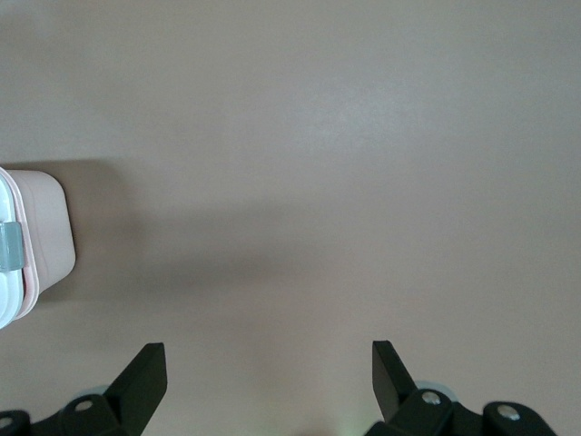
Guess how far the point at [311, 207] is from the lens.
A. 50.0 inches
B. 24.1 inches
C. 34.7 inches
B
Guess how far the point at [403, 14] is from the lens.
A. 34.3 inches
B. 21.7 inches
B
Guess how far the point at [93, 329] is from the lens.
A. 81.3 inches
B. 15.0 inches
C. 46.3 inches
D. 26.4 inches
D
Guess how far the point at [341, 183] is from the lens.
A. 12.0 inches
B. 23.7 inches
B
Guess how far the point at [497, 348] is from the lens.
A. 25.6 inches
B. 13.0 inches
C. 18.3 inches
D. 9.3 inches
A
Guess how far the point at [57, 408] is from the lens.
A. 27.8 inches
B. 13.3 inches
A
